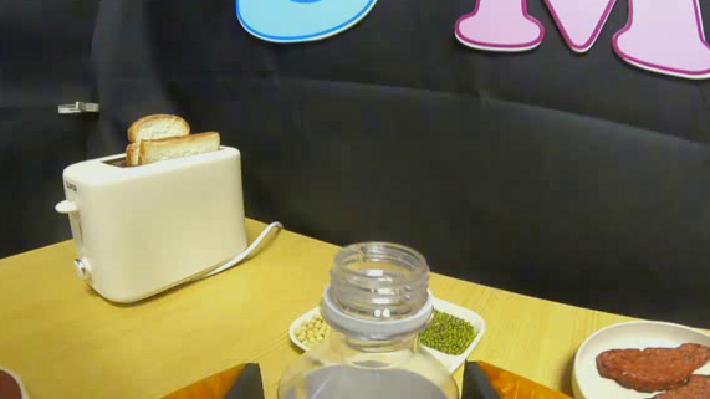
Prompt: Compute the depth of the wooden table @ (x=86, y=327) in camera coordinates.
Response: The wooden table @ (x=86, y=327) appears at a camera distance of 342 mm.

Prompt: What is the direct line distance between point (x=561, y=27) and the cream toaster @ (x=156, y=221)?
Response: Point (x=561, y=27) and the cream toaster @ (x=156, y=221) are 540 mm apart.

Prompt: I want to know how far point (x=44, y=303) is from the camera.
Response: The distance from the camera to point (x=44, y=303) is 378 mm.

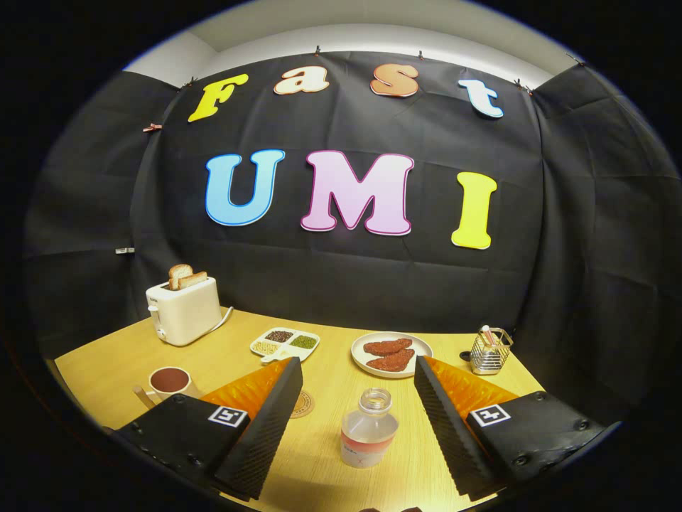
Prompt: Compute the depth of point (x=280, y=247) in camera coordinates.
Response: Point (x=280, y=247) appears at a camera distance of 749 mm.

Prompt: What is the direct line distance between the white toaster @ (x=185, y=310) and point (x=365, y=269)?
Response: The white toaster @ (x=185, y=310) and point (x=365, y=269) are 548 mm apart.

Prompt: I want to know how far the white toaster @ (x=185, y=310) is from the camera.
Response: The distance from the camera to the white toaster @ (x=185, y=310) is 488 mm.

